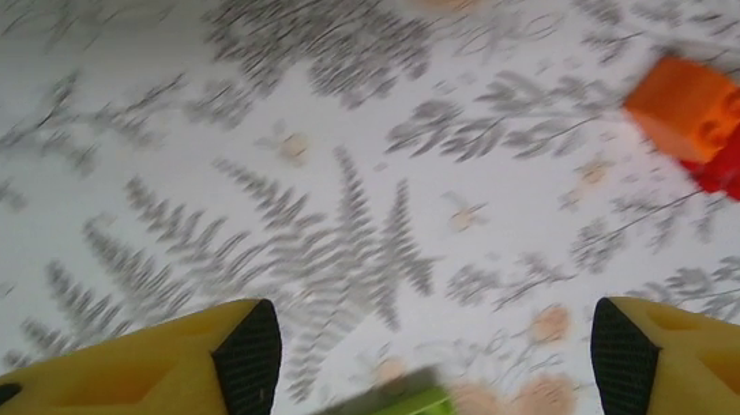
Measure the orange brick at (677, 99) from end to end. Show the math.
Real size ≈ 4.2 cm
Edge pixels: (648, 75), (726, 141)
Size in the image = sqrt((726 - 648)^2 + (141 - 75)^2) = 102 px
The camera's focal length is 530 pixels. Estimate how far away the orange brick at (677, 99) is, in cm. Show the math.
Depth = focal length * real size / size in the image = 530 * 4.2 / 102 = 21.8 cm
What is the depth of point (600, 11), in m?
0.23
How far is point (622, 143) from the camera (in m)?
0.24
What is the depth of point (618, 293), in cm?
24.3
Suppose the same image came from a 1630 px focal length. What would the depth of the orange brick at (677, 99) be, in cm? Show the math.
Depth = focal length * real size / size in the image = 1630 * 4.2 / 102 = 67.1 cm
